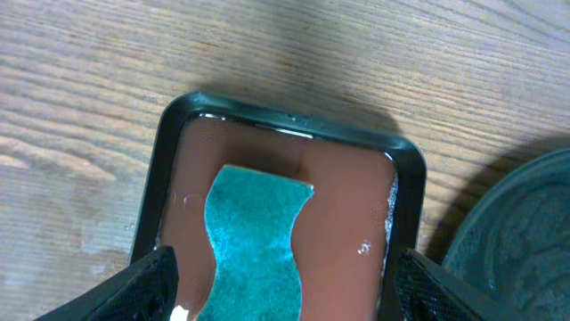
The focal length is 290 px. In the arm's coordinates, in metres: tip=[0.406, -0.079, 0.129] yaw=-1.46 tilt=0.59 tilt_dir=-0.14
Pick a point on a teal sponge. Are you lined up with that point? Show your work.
Teal sponge: pixel (254, 236)
Going straight down, the gripper lands at: (259, 226)
Gap right in the image ≈ -0.004 m
Gap up in the image ≈ -0.007 m
Image right, in the arm's axes = (cos(yaw), sin(yaw)) = (cos(-1.46), sin(-1.46)) = (0.111, -0.994)
Image up, in the arm's axes = (-sin(yaw), cos(yaw)) = (0.994, 0.111)
Move = gap right × image right + gap up × image up = -0.004 × (0.111, -0.994) + (-0.007) × (0.994, 0.111) = (-0.007, 0.003) m
New position = tip + move = (0.406, -0.079) + (-0.007, 0.003) = (0.399, -0.076) m
Length of the move = √((-0.007)² + 0.003²) = 0.008 m
Lined up (within 0.02 m)? 0.008 < 0.02, so yes
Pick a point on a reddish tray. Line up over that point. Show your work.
Reddish tray: pixel (294, 120)
Going straight down, the gripper lands at: (259, 226)
Gap right in the image ≈ 0.023 m
Gap up in the image ≈ 0.075 m
Image right, in the arm's axes = (cos(yaw), sin(yaw)) = (cos(-1.46), sin(-1.46)) = (0.111, -0.994)
Image up, in the arm's axes = (-sin(yaw), cos(yaw)) = (0.994, 0.111)
Move = gap right × image right + gap up × image up = 0.023 × (0.111, -0.994) + 0.075 × (0.994, 0.111) = (0.077, -0.015) m
New position = tip + move = (0.406, -0.079) + (0.077, -0.015) = (0.483, -0.094) m
Length of the move = √(0.077² + (-0.015)²) = 0.078 m
Lined up already (within 0.02 m)? 0.078 ≥ 0.02, so no
